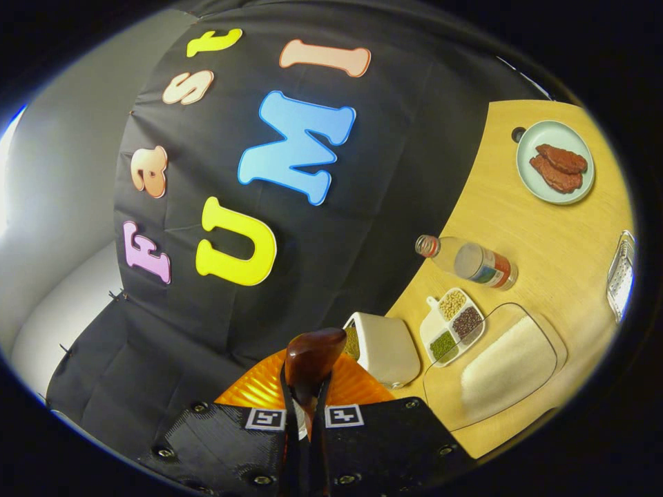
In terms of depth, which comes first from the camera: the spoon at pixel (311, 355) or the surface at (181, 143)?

The spoon at pixel (311, 355), by the look of it.

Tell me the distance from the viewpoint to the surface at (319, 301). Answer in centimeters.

Somewhere near 80.5 centimeters.

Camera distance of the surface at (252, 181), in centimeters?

About 64.7 centimeters.

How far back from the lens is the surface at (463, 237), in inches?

That's 19.5 inches.

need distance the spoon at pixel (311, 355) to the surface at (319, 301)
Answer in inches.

I get 29.2 inches.

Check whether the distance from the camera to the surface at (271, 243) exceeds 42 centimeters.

Yes

